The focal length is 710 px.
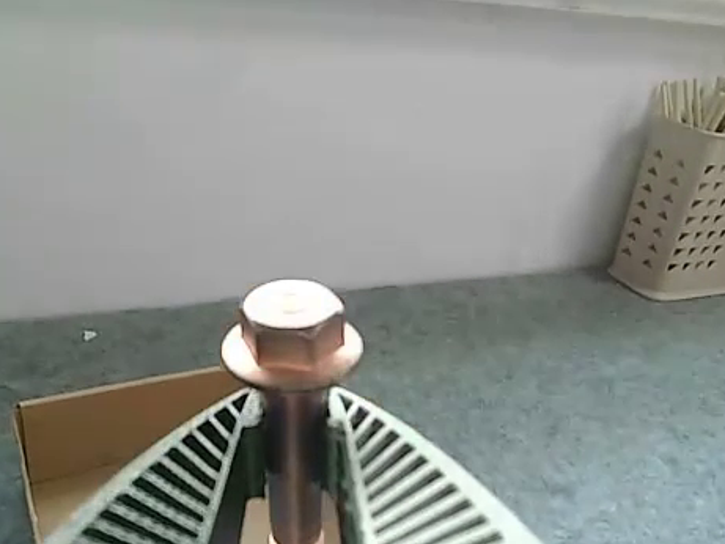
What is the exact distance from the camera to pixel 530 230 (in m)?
0.663

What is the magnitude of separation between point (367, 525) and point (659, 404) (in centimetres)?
47.9

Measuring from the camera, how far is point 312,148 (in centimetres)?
52.8

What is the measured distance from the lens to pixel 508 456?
440mm

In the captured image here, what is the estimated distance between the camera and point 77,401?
1.146 ft

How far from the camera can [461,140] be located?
0.581m

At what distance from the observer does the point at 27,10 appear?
408 millimetres

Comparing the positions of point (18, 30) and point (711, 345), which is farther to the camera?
point (711, 345)

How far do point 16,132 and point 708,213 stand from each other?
55.0 cm

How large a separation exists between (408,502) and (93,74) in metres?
0.415

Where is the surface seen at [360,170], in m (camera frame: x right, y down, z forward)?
(-0.001, -0.079, 0.555)

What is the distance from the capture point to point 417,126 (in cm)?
55.8

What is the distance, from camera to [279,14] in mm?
471

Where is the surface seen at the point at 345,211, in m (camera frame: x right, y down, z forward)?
(-0.014, -0.048, 0.567)

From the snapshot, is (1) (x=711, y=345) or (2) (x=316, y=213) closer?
(2) (x=316, y=213)

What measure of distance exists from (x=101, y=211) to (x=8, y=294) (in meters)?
0.088
